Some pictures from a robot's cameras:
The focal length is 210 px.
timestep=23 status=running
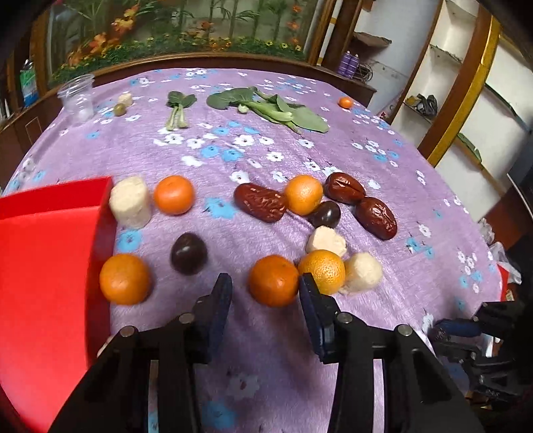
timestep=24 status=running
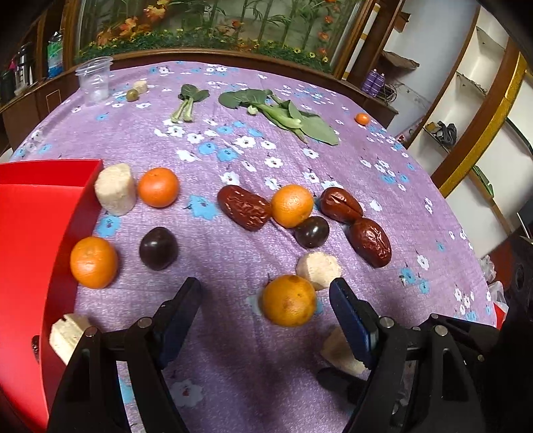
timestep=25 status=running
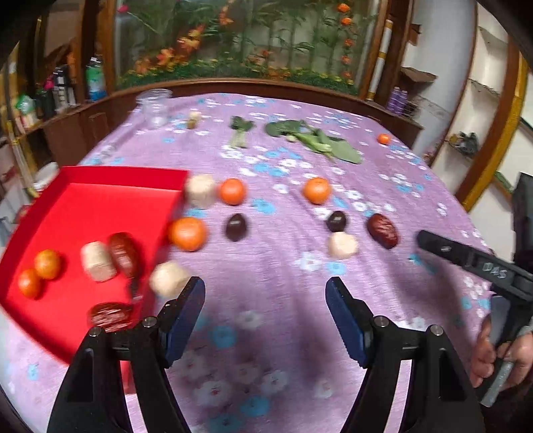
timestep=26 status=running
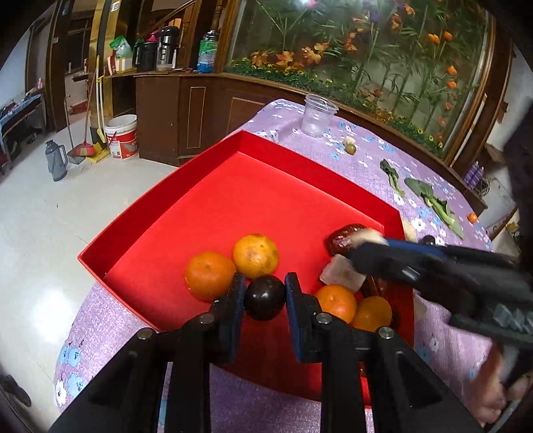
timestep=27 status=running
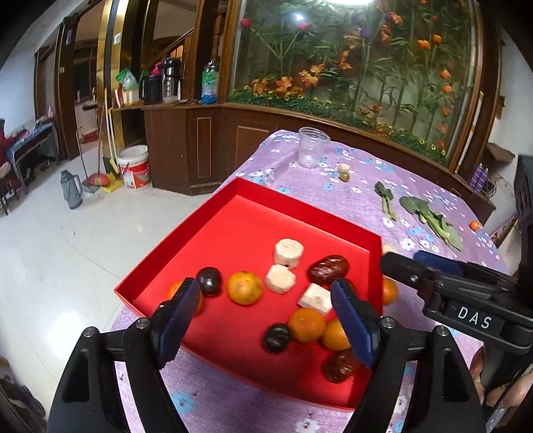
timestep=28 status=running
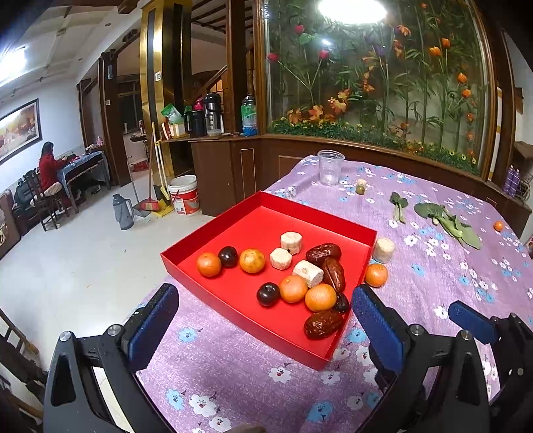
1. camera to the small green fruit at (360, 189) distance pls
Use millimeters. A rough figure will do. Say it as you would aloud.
Four hundred ninety-six millimetres
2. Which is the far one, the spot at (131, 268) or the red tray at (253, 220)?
The spot at (131, 268)
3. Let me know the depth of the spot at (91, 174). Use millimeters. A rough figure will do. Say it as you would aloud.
Two thousand seven hundred seven millimetres
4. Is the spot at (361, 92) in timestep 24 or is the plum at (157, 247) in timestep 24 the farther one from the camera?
The spot at (361, 92) in timestep 24
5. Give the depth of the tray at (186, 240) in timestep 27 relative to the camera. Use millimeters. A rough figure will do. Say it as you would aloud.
Two hundred thirty millimetres
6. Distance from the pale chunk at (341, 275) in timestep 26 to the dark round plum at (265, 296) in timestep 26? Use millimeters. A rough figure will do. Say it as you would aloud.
Seventy-three millimetres
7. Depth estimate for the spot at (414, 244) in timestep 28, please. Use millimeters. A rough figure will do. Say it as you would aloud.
Three hundred ten millimetres
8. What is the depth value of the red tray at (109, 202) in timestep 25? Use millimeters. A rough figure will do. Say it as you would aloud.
Two hundred eleven millimetres
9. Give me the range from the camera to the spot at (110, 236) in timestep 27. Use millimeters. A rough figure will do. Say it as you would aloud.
One thousand one hundred fifty-two millimetres
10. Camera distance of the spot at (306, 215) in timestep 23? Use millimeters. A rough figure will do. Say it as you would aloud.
One hundred seventy-seven millimetres
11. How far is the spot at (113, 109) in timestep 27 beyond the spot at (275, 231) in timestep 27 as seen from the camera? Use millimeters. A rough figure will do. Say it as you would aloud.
Nine hundred sixty millimetres
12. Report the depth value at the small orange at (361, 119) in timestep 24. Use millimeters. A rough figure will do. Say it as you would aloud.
Four hundred forty-six millimetres
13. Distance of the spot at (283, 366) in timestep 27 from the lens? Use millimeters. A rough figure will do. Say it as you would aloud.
One hundred forty-six millimetres
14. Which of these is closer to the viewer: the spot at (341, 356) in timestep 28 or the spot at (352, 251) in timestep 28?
The spot at (341, 356) in timestep 28
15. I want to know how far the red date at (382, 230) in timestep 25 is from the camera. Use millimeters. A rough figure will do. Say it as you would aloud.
Two hundred twenty-one millimetres
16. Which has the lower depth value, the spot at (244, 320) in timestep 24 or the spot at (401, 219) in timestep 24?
The spot at (244, 320) in timestep 24
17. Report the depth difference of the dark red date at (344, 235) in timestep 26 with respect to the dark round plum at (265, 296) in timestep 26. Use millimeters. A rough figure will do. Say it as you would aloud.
Seventy-nine millimetres
